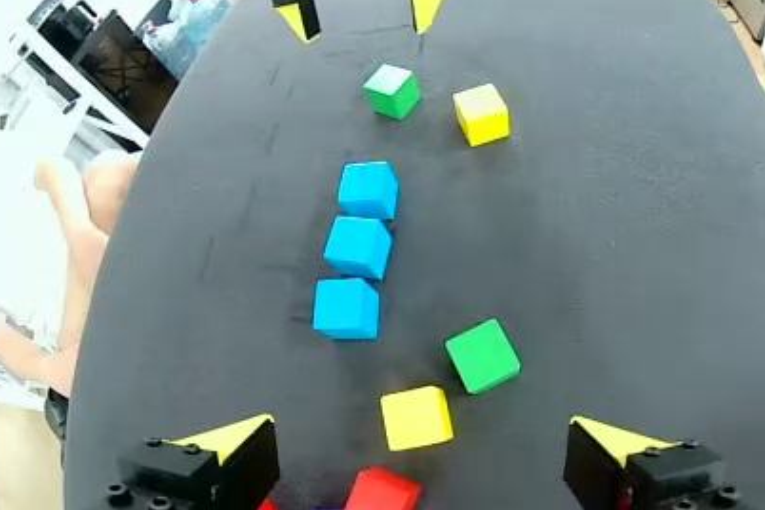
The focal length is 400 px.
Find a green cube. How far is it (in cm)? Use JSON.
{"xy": [484, 354], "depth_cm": 20.2}
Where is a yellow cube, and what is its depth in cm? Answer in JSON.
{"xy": [415, 411], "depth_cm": 20.0}
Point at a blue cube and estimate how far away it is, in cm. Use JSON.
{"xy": [349, 301], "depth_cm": 22.9}
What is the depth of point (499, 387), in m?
0.223
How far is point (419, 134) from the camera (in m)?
0.298
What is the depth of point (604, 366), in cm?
21.2
